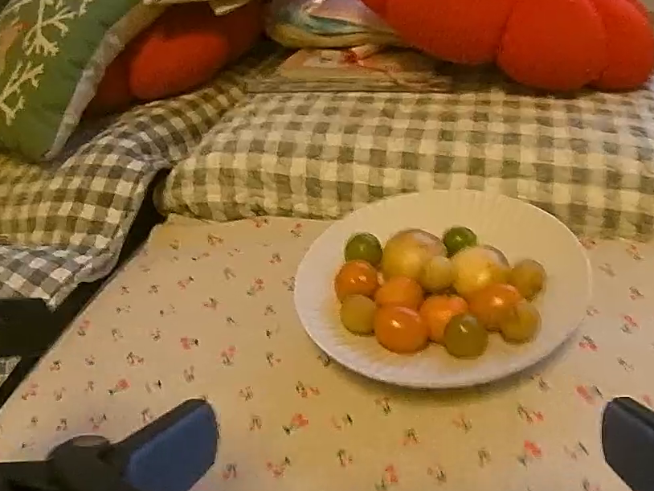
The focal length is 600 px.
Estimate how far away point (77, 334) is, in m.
0.468
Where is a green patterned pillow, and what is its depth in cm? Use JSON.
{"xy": [22, 90], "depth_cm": 54.7}
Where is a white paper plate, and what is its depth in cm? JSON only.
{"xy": [509, 224], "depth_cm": 48.3}
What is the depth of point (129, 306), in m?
0.494
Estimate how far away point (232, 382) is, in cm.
42.0
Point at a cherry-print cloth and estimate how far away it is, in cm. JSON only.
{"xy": [335, 468], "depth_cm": 35.7}
